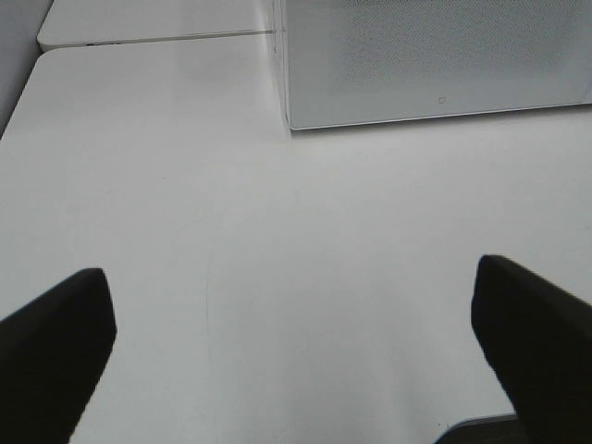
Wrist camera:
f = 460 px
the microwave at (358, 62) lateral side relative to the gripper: right
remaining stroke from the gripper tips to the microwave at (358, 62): 395 mm
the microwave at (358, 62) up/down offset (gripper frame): up: 39 mm
